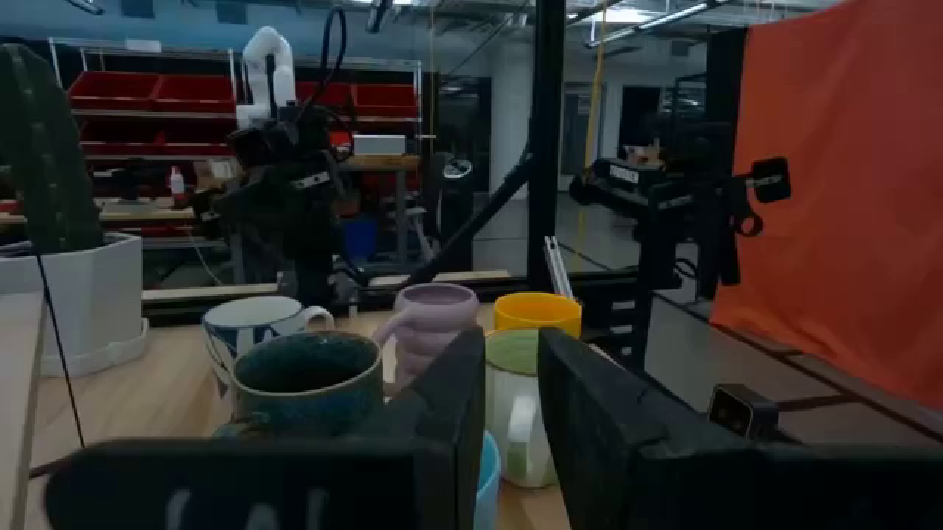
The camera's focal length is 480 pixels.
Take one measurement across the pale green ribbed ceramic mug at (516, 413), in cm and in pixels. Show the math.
Real size ≈ 12.1 cm
Endpoints: (506, 329), (525, 486)
Size in pixels = √((525 − 506)² + (486 − 329)²) = 158 px
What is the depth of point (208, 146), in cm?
335.3
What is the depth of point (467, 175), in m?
1.924
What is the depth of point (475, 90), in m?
4.925
